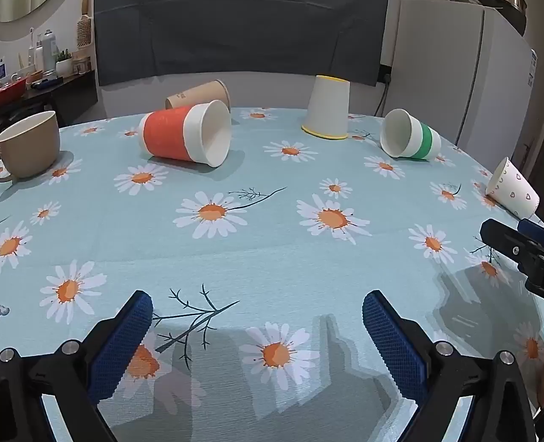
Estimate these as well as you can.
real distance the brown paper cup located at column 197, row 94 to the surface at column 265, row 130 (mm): 116
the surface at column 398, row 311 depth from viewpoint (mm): 157
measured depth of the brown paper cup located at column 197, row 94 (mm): 343
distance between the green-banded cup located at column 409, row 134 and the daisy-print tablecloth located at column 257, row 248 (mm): 306
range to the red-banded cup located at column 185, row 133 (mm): 234
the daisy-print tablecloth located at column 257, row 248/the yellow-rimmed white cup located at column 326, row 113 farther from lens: yellow-rimmed white cup
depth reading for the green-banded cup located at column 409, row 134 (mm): 342
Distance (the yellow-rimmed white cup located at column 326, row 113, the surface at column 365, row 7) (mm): 879
